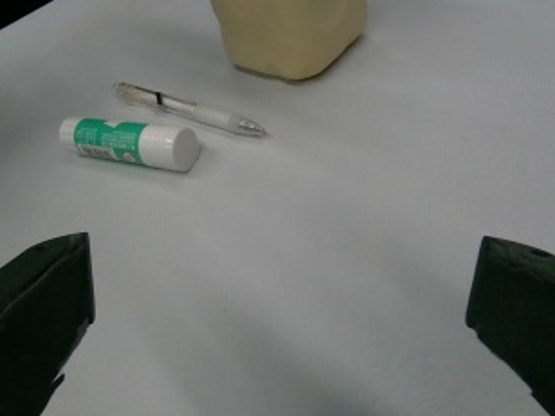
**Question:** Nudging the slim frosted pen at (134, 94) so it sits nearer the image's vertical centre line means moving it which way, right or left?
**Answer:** right

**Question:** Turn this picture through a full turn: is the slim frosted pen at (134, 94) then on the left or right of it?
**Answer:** left

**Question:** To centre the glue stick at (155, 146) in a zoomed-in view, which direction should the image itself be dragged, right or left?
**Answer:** right

